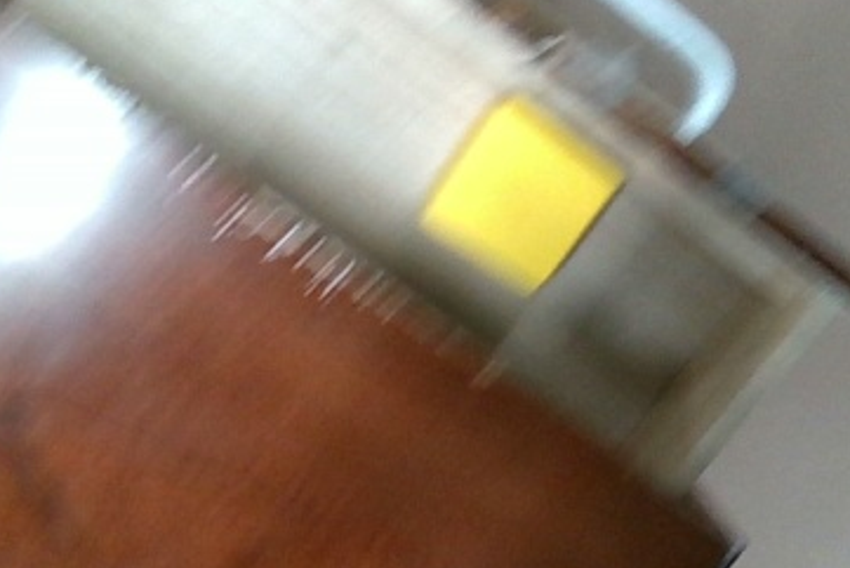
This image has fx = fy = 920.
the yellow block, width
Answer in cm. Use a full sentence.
To grasp the yellow block, the gripper must open about 5.3 cm.
